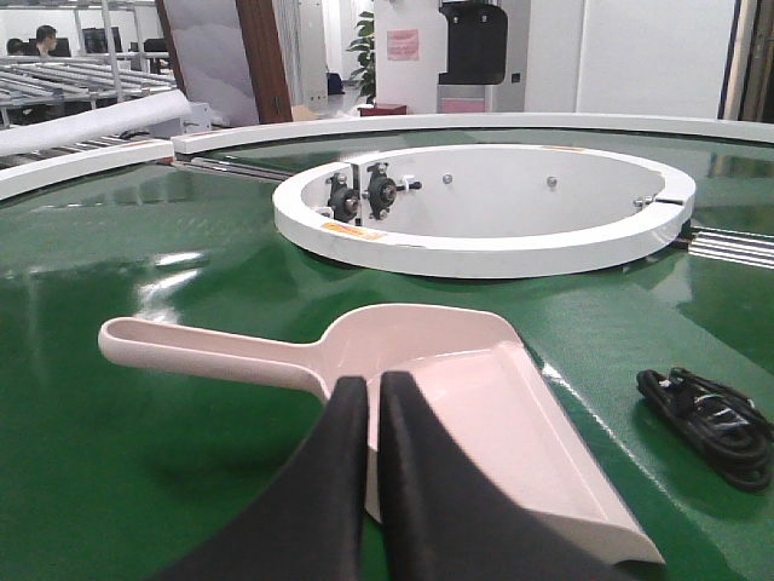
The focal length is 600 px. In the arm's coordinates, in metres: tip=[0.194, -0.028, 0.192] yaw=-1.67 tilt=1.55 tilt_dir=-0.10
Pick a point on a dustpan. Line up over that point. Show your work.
Dustpan: at (484, 401)
Going straight down, the gripper lands: below the image
Offset right in the image ≈ 0.079 m
Offset up in the image ≈ 0.248 m
Image right, in the arm's axes = (cos(yaw), sin(yaw)) = (cos(-1.67), sin(-1.67)) = (-0.099, -0.995)
Image up, in the arm's axes = (-sin(yaw), cos(yaw)) = (0.995, -0.099)
Move = offset right × image right + offset up × image up = 0.079 × (-0.099, -0.995) + 0.248 × (0.995, -0.099) = (0.239, -0.103) m
New position = tip + move = (0.194, -0.028) + (0.239, -0.103) = (0.433, -0.131) m
Distance to move = √(0.239² + (-0.103)²) = 0.260 m
Lined up already (within 0.02 m)? 0.260 ≥ 0.02, so no
